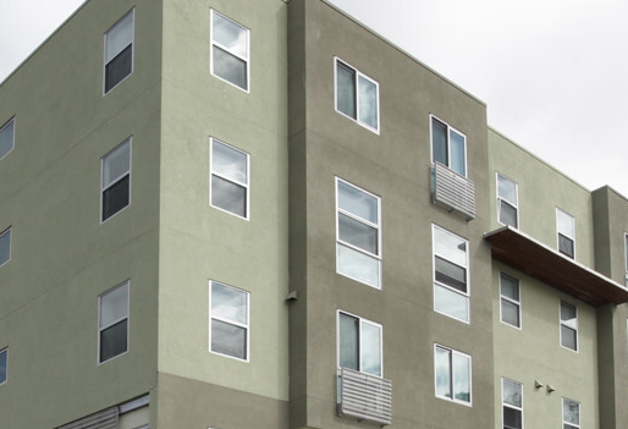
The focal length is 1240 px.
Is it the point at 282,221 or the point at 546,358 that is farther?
the point at 546,358

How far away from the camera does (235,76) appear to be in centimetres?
2655

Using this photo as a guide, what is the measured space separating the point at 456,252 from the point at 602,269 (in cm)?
948

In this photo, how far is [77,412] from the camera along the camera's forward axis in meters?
25.3

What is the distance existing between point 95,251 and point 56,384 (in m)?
3.10

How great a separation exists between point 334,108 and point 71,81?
6.03 metres

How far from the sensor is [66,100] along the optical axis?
2835 cm

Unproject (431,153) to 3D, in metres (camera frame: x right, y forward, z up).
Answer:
(2.85, 31.00, 1.48)

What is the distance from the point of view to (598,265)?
39168 mm

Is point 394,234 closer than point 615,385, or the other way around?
point 394,234

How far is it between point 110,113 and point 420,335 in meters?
8.74

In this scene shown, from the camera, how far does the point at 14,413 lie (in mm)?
27749

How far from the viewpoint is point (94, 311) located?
25.4 m

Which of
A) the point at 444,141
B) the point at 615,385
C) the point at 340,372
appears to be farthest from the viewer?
the point at 615,385

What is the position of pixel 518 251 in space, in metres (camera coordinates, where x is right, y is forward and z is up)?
(5.36, 33.54, -0.99)

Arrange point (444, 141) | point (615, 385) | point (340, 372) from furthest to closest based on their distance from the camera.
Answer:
point (615, 385)
point (444, 141)
point (340, 372)

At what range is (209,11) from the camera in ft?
86.1

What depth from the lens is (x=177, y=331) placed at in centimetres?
2355

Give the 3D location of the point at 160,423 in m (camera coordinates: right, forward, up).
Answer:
(-2.82, 22.68, -3.86)

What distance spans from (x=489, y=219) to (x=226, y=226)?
33.3ft

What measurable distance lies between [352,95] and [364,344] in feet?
18.8

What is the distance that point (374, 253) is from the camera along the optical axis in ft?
92.1

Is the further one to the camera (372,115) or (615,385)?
(615,385)
